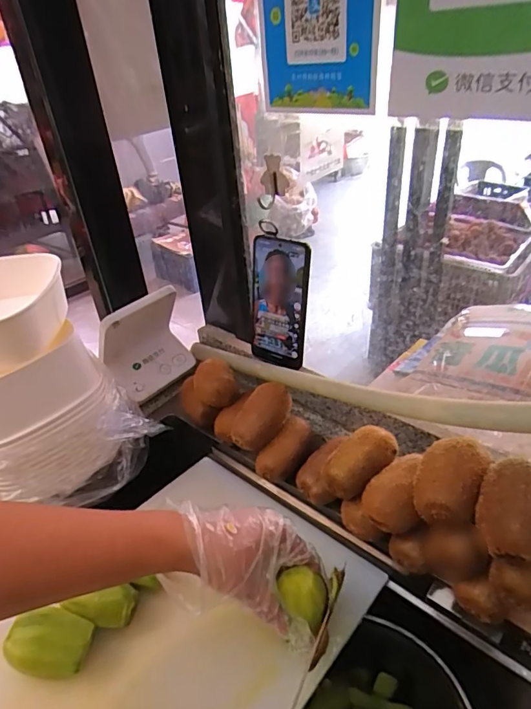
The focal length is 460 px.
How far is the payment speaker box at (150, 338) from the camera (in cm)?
62.1
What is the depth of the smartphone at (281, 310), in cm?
57.0
